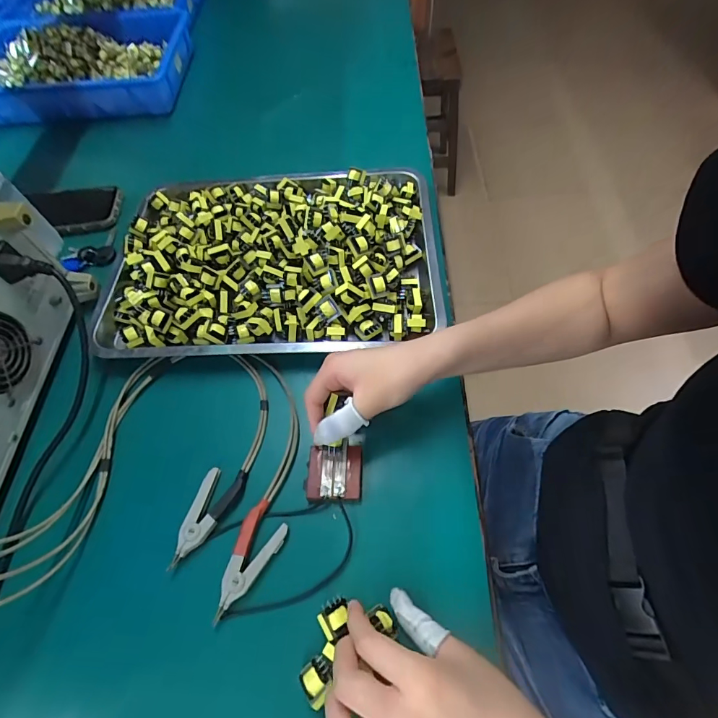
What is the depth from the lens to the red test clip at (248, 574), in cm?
34.2
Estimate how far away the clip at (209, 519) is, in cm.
36.0
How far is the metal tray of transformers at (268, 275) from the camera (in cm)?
48.4
